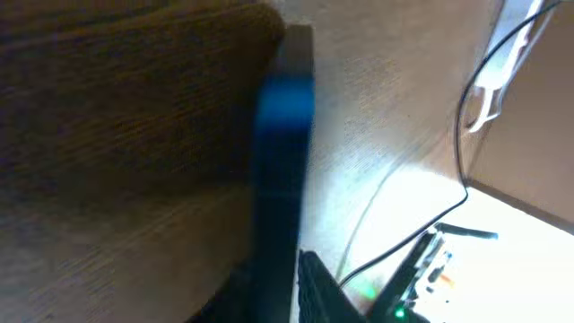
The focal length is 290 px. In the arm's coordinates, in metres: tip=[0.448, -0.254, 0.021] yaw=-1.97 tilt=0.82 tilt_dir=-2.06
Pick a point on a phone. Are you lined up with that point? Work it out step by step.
Phone: at (285, 117)
Where the gripper would land if lowered vertically: (226, 220)
Gap right in the image: about -0.014 m (as if seen from straight overhead; perspective puts the point's pixel right of the landing spot)
Gap up in the image: about 0.058 m
Image right, in the arm's axes = (cos(yaw), sin(yaw)) = (cos(-1.97), sin(-1.97)) = (-0.389, -0.921)
Image up, in the arm's axes = (-sin(yaw), cos(yaw)) = (0.921, -0.389)
Move = gap right * image right + gap up * image up = -0.014 * (-0.389, -0.921) + 0.058 * (0.921, -0.389) = (0.059, -0.010) m
Goal = tip + move = (0.448, -0.254) + (0.059, -0.010) = (0.507, -0.264) m
Distance to move = sqrt(0.059^2 + (-0.010)^2) = 0.060 m
Lined up (within 0.02 m)? 0.060 >= 0.02, so no
